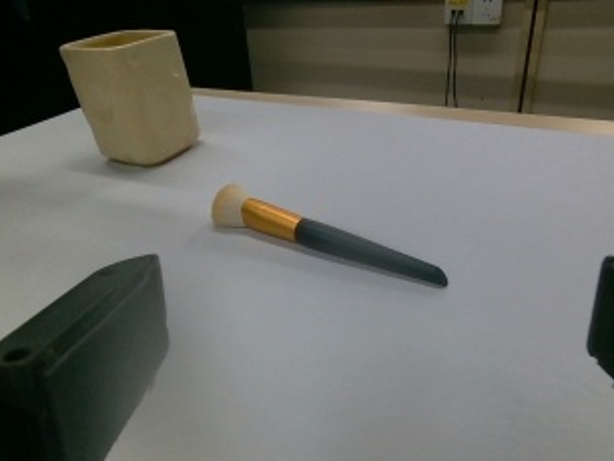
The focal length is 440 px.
- Please tell me the depth of the brush as seen from the camera. No need to be exact. Answer in a sentence.
- The brush sits about 12 inches away.
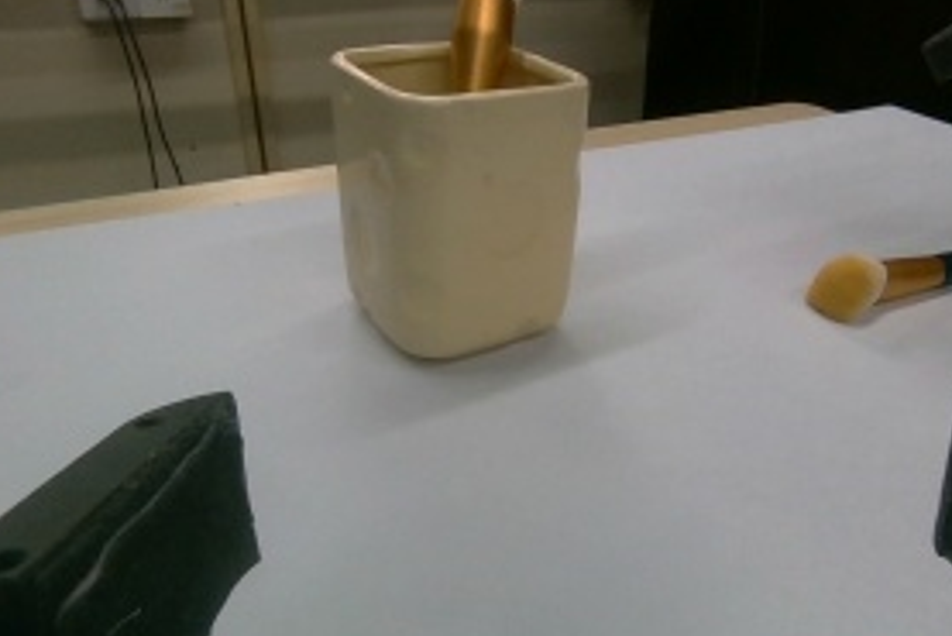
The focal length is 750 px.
- Please tell me the depth of the cream square cup as seen from the camera. No need to be exact. Answer in a sentence.
- The cream square cup sits about 10 inches away.
